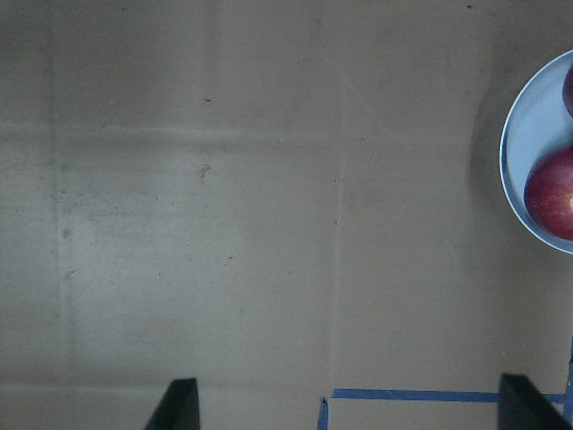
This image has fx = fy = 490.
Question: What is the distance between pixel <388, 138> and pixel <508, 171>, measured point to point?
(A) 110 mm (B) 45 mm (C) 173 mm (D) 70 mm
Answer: A

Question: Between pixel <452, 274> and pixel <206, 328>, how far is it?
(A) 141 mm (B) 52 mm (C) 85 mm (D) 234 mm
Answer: D

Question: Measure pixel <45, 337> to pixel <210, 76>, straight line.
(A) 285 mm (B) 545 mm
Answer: A

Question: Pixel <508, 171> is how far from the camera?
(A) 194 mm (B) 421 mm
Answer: B

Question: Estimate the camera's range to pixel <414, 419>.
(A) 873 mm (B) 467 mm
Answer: B

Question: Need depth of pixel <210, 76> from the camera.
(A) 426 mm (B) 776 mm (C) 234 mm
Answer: A

